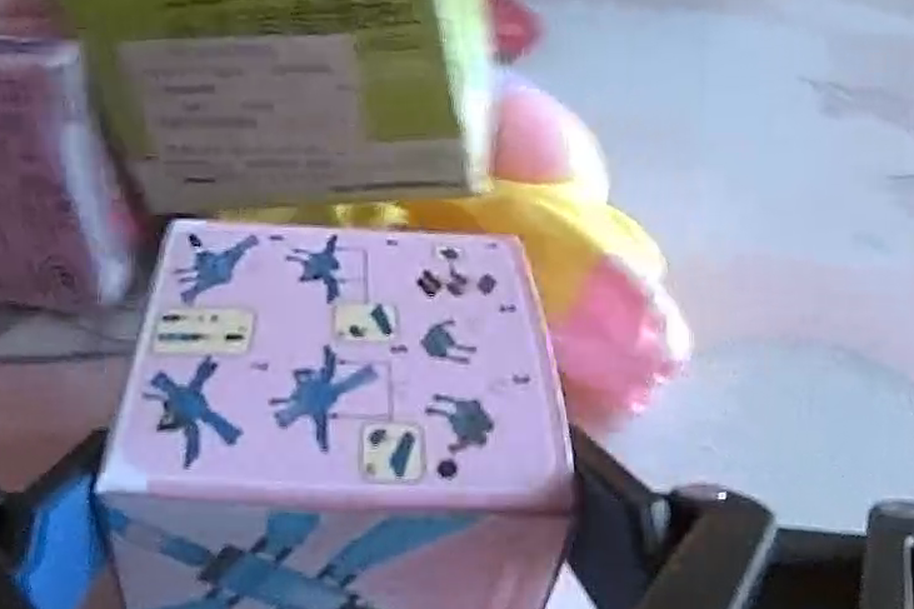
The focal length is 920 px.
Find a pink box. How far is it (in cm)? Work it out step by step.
Position in the image: (335, 467)
Opposite edges: (112, 434), (570, 459)
Apparent span = sqrt((570 - 112)^2 + (459 - 434)^2) = 459 px
Physical span: about 5.8 cm
Depth = focal length * physical span / apparent span = 920 * 5.8 / 459 = 11.6 cm
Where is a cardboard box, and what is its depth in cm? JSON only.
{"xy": [286, 38], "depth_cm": 19.2}
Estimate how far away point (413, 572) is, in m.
0.112
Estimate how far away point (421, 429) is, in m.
0.113
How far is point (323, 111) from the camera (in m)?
0.202
